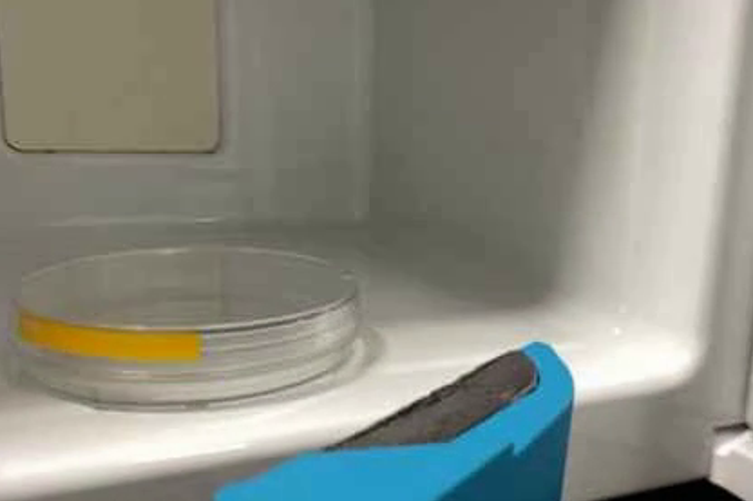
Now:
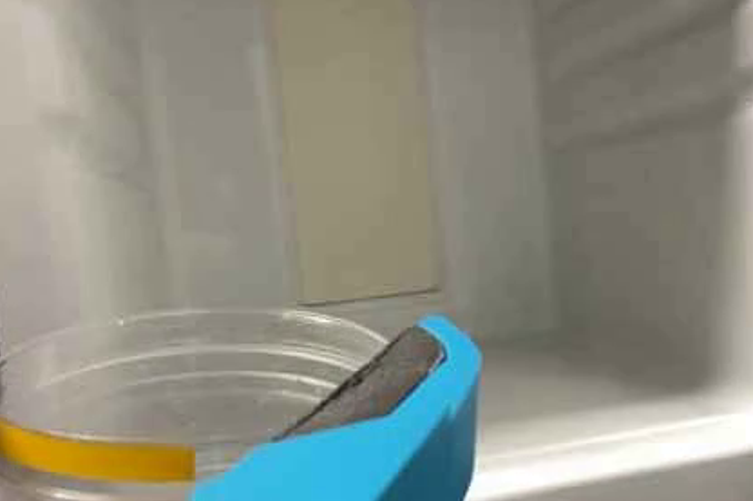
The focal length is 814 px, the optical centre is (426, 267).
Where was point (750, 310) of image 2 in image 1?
[620, 200]
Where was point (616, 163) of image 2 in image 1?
[462, 0]
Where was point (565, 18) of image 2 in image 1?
out of view
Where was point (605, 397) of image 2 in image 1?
[415, 305]
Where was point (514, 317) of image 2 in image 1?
[316, 197]
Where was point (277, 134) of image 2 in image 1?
out of view
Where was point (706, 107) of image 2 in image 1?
out of view
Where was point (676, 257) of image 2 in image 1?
[526, 128]
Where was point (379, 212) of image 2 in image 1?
[140, 34]
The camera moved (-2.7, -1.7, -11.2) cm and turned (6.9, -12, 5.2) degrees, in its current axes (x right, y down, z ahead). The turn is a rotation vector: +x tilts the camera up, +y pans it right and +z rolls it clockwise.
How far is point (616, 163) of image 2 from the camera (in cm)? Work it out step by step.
Same point in image 1: (462, 0)
Lens distortion: small
With the camera's turn undone = (462, 0) rotated by (-6.9, 12, -5.2) degrees = (613, 89)
Parallax in y = 89 - 163 = -74 px
Pixels from centre = 89 - 267 = -178 px
Depth = (focal length * move down - pixels from centre * move ahead) / parallax = (814 * (-1.7) - (-178) * (-11.2)) / (-74) = (-1383.8 - 1993.6) / (-74) = -3377.4 / (-74) = 45.6 cm
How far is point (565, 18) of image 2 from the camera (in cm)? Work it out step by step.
Same point in image 1: out of view, so can't triangulate
Estimated depth ≈ 49.1 cm
